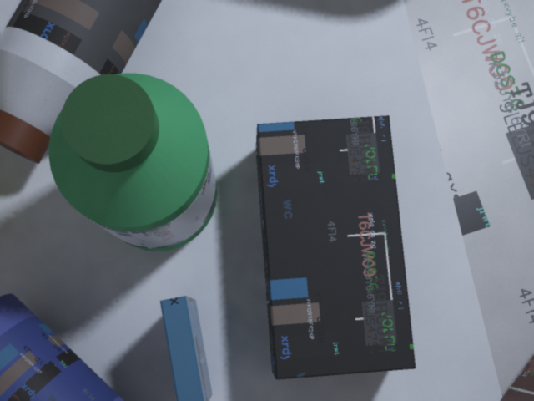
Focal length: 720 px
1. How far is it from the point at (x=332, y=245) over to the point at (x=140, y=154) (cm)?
Approximately 11.2 centimeters.
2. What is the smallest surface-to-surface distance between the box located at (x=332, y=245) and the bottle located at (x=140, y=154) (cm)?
Approximately 2.1 centimeters.
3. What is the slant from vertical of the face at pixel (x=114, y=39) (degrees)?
Approximately 32 deg.
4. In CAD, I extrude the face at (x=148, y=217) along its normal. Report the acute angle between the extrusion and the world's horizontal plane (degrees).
Approximately 32 deg.
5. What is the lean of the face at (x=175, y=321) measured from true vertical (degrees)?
Approximately 90 deg.
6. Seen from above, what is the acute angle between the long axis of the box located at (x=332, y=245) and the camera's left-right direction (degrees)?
Approximately 86 deg.
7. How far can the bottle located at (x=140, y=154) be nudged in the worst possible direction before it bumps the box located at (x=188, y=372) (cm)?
Approximately 2.7 centimeters.
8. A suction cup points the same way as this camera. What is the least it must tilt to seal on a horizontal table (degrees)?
Approximately 10 deg.
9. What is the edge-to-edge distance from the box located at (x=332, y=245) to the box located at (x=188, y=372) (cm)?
Approximately 3.0 centimeters.
